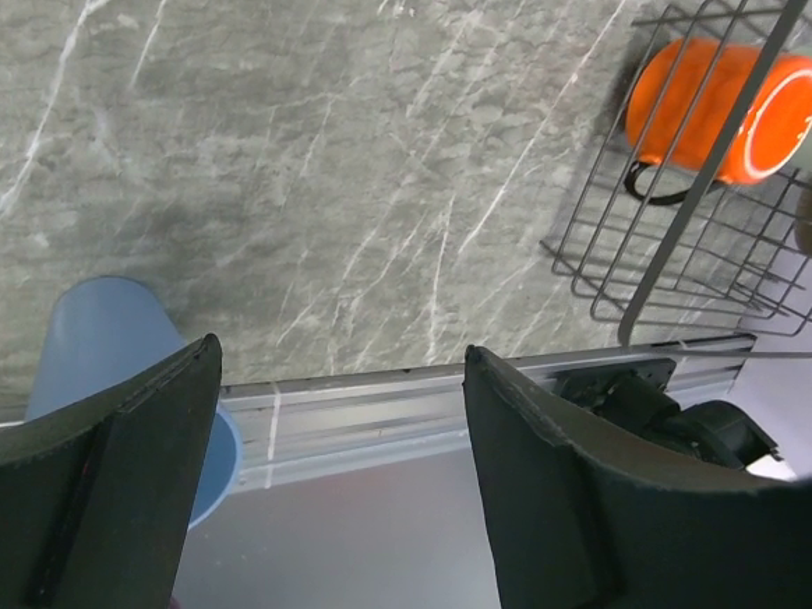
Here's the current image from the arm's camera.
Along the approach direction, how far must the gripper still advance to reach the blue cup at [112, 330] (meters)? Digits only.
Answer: 0.061
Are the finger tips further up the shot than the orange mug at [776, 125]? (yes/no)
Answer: No
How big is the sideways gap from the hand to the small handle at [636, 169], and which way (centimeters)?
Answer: 22.8 to the right
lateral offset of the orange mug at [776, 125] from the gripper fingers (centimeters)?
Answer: 27.1 to the right
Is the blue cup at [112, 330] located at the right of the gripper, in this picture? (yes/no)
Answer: No
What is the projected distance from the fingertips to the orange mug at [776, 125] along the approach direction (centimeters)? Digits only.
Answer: 22.7
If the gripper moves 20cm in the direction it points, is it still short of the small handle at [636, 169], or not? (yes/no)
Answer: Yes
